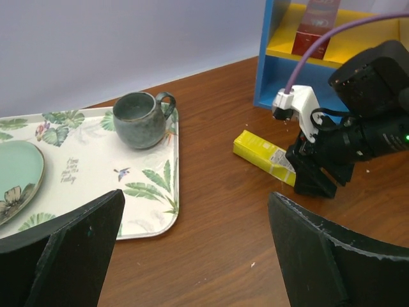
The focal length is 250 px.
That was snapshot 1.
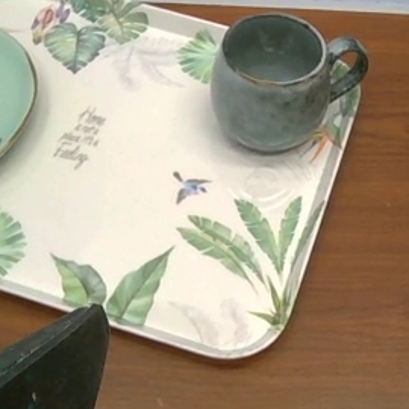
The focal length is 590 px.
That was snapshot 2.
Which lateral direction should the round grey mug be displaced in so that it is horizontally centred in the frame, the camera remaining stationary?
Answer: left
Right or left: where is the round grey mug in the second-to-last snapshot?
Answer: left
